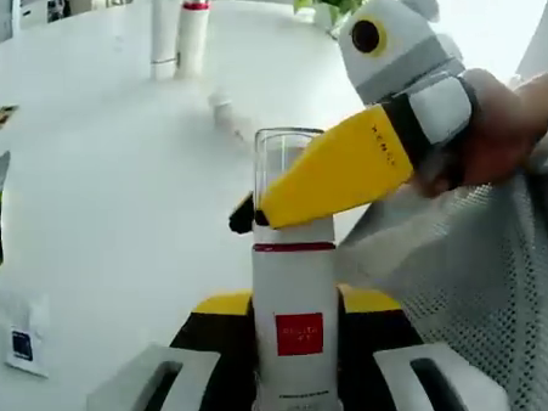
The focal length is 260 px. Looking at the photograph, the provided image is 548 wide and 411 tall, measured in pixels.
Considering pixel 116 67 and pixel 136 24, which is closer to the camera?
pixel 116 67

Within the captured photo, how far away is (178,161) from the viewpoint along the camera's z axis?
10.21 inches

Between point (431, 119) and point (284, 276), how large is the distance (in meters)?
0.074

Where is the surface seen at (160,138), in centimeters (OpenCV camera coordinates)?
(-13.4, -7.4, 27.4)

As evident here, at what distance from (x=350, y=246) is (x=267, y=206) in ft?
0.656

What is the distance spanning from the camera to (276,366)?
0.247ft

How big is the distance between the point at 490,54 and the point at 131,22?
255.7 centimetres

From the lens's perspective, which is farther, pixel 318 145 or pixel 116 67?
pixel 116 67

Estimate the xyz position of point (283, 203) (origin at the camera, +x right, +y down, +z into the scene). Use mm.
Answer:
(2, 0, 67)

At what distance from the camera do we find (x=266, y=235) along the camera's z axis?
81mm

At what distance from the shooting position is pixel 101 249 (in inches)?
7.04

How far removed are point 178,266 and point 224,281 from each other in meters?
0.038

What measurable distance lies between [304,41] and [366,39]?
0.710 m

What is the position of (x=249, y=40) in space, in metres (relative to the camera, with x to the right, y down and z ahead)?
(-0.074, -0.426, 0.575)

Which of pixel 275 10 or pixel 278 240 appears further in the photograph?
pixel 275 10

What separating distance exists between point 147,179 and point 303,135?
20.2 cm

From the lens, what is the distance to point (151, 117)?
0.959ft

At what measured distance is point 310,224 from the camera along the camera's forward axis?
0.271ft

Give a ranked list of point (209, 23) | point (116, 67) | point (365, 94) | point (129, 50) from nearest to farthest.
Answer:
point (365, 94)
point (116, 67)
point (129, 50)
point (209, 23)

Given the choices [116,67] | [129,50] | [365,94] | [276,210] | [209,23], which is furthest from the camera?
[209,23]

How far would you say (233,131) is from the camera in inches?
11.36

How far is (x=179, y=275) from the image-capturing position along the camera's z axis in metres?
0.188

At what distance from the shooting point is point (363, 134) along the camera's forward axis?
69 millimetres
